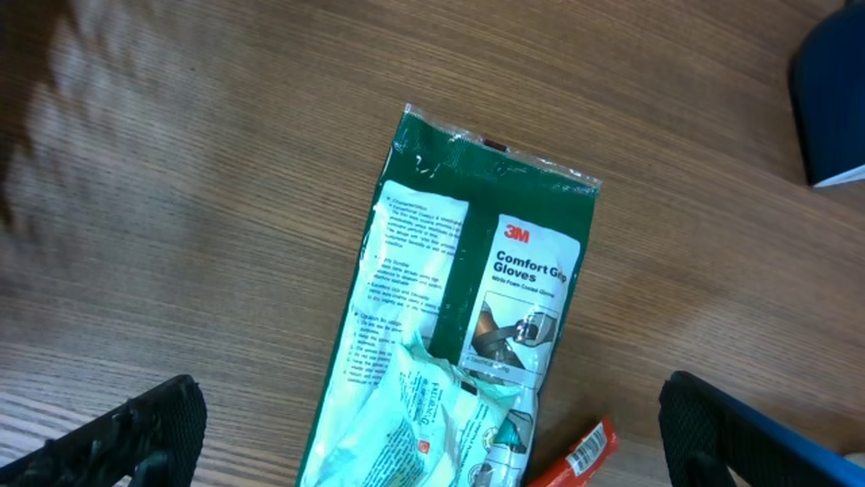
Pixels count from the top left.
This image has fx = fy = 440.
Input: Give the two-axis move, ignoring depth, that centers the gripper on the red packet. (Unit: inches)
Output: Adjust 3.7 inches to the right and 6.0 inches down.
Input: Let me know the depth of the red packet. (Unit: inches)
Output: That's 10.2 inches.
